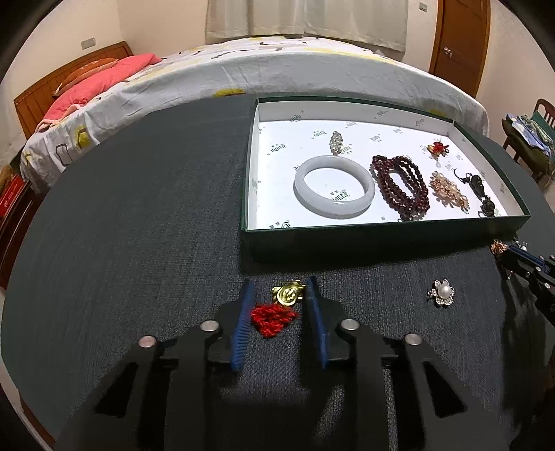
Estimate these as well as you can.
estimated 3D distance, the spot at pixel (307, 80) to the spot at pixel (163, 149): 36.3 cm
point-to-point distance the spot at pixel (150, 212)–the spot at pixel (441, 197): 29.0 cm
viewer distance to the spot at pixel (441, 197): 17.0 cm
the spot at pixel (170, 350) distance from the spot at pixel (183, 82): 57.6 cm
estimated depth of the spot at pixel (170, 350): 6.3 cm
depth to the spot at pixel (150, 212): 17.3 cm
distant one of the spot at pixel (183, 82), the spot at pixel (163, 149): the spot at pixel (183, 82)
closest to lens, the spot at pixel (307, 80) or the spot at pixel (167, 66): the spot at pixel (307, 80)
